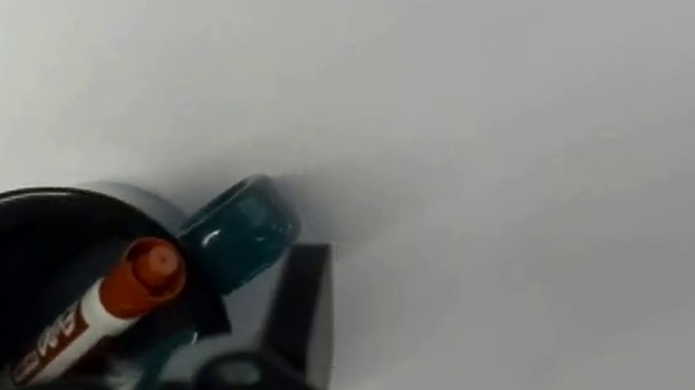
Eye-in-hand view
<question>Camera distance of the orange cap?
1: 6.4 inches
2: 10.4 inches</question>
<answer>2</answer>
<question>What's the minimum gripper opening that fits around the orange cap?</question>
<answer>0.7 inches</answer>
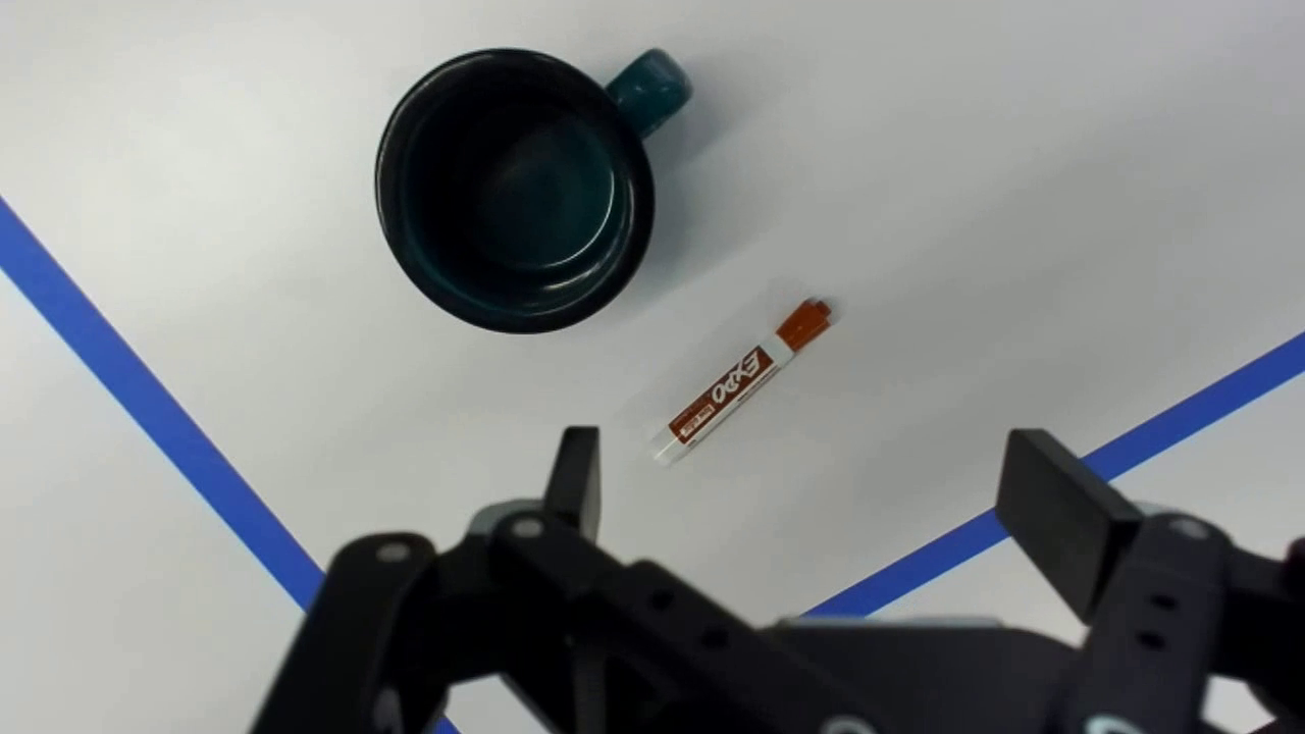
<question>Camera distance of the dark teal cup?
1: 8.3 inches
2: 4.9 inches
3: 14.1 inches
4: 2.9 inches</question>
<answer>3</answer>
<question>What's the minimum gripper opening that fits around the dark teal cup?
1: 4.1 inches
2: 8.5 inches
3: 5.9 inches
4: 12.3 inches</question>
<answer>1</answer>
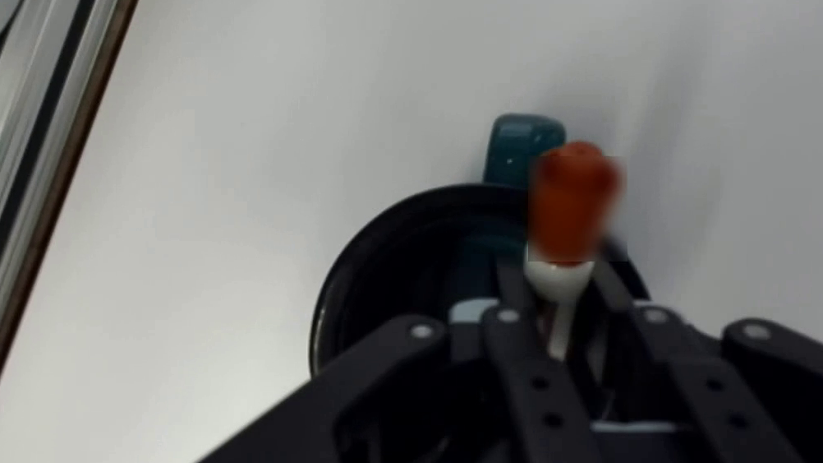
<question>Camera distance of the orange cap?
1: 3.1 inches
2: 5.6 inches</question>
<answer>2</answer>
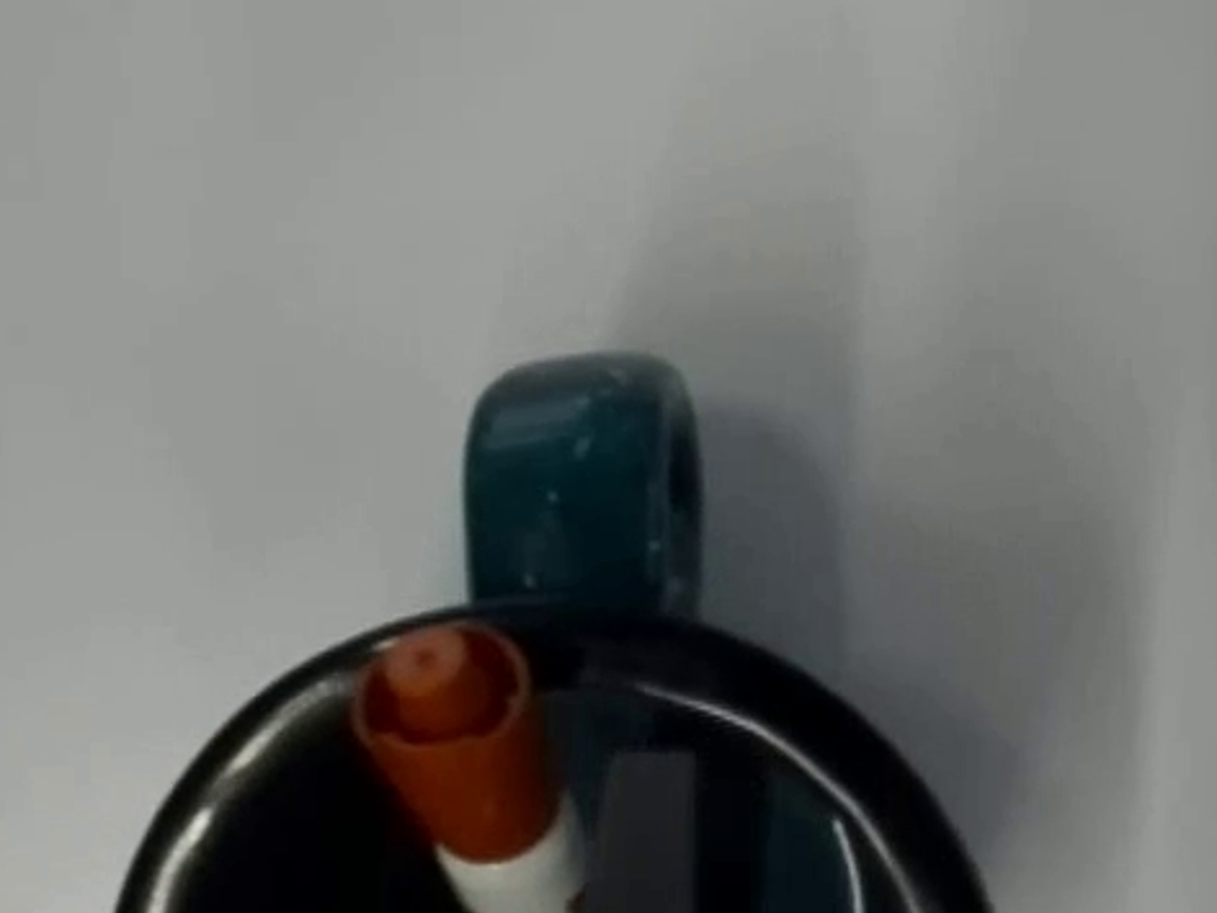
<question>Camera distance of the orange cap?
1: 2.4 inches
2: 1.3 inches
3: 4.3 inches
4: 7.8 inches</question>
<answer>4</answer>
